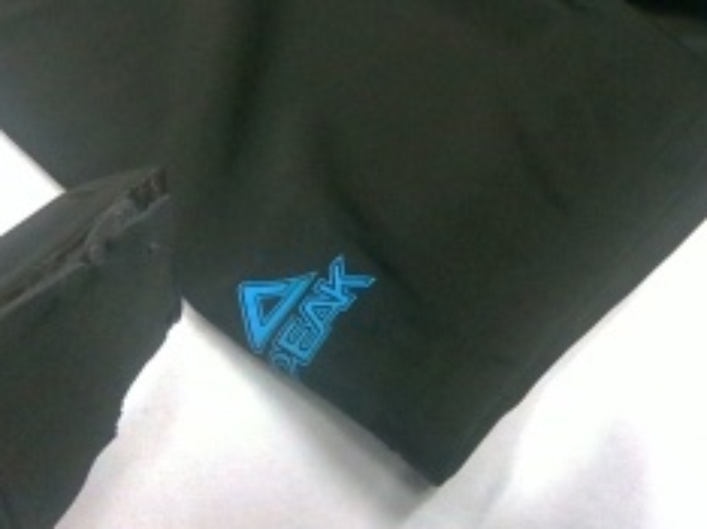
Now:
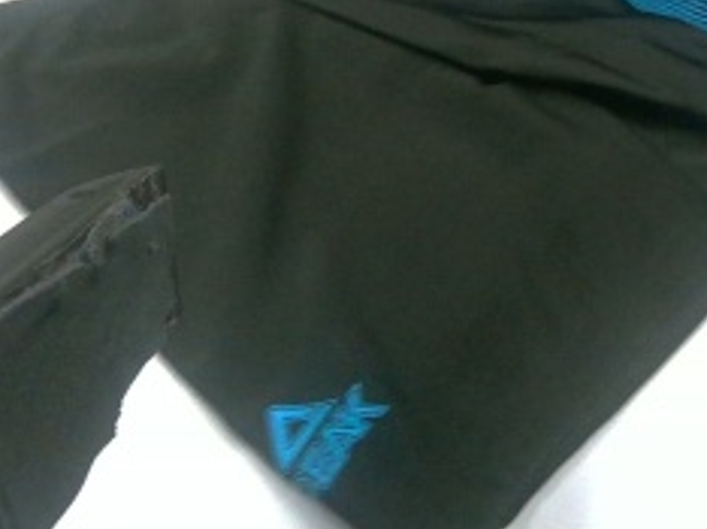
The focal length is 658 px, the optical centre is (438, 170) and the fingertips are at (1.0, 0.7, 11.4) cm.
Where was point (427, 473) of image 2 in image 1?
[423, 346]
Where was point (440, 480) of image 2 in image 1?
[439, 354]
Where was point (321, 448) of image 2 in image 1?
[300, 323]
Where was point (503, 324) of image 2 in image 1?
[503, 201]
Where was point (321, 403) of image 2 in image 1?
[299, 278]
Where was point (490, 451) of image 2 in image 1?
[496, 325]
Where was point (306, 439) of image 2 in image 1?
[283, 314]
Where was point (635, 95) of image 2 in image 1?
out of view
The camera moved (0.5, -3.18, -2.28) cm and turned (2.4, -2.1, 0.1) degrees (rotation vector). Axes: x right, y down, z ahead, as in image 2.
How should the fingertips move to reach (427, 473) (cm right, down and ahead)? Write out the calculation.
Match in image 1: (423, 346)
Lens distortion: small
With the camera's turn undone = (423, 346) rotated by (-2.4, 2.1, -0.1) degrees = (447, 376)
Disparity in y = 376 - 473 = -97 px
Pixels from centre = 376 - 170 = 206 px
Depth = (focal length * move down - pixels from centre * move ahead) / disparity = (658 * (-3.18) - 206 * (-2.28)) / (-97) = (-2092.44 - (-469.68)) / (-97) = -1622.76 / (-97) = 16.7 cm
Right of the camera = (x - centre x) * depth / focal length = (427 - 438) * 16.7 / 658 = -0.3 cm
Down from the camera = (y - centre y) * depth / focal length = (473 - 170) * 16.7 / 658 = 7.7 cm
Offset = (right, down, depth) - fingertips = (-0.3, 7.7, 16.7) - (1.0, 0.7, 11.4) = (-1.3, 7.0, 5.3) cm
Between the fingers? no
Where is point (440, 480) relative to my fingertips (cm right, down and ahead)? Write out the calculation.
Match in image 1: (439, 354)
Lens distortion: small
With the camera's turn undone = (439, 354) rotated by (-2.4, 2.1, -0.1) degrees = (464, 384)
Disparity in y = 384 - 480 = -96 px
Pixels from centre = 384 - 170 = 214 px
Depth = (focal length * move down - pixels from centre * move ahead) / disparity = (658 * (-3.18) - 214 * (-2.28)) / (-96) = (-2092.44 - (-487.92)) / (-96) = -1604.52 / (-96) = 16.7 cm
Right of the camera = (x - centre x) * depth / focal length = (440 - 438) * 16.7 / 658 = 0.1 cm
Down from the camera = (y - centre y) * depth / focal length = (480 - 170) * 16.7 / 658 = 7.9 cm
Offset = (right, down, depth) - fingertips = (0.1, 7.9, 16.7) - (1.0, 0.7, 11.4) = (-0.9, 7.2, 5.3) cm
Between the fingers? no
